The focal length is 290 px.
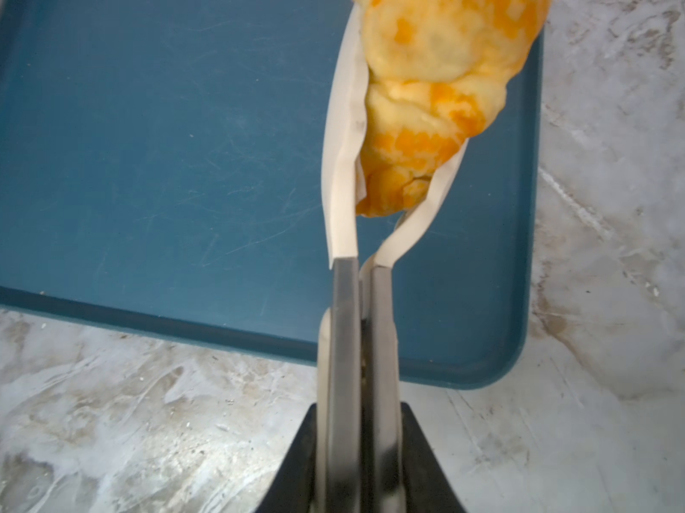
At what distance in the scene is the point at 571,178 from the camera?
6.95 inches

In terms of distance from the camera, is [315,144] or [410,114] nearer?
[410,114]

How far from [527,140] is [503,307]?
0.100 meters

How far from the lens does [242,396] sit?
180 mm

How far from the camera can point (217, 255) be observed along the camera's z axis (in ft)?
0.616

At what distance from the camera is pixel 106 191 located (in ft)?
0.662

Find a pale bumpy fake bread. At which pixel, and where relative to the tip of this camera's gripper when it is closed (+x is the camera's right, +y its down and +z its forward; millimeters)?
(435, 89), offset (24, -97, -9)

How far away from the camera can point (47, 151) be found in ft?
0.693

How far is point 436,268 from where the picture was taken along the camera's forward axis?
0.173m

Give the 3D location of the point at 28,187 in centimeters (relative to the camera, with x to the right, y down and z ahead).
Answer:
(-21.3, -4.4, 20.9)

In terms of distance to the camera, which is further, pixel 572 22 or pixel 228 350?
pixel 572 22

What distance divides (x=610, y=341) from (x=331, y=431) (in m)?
0.189

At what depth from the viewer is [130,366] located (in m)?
0.191

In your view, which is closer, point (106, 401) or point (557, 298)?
point (557, 298)

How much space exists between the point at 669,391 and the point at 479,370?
11.0 centimetres

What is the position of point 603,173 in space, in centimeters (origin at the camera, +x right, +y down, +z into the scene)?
(16.8, -5.0, 17.5)

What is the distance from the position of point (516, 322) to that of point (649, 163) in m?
0.135

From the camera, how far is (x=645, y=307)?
16.2 centimetres
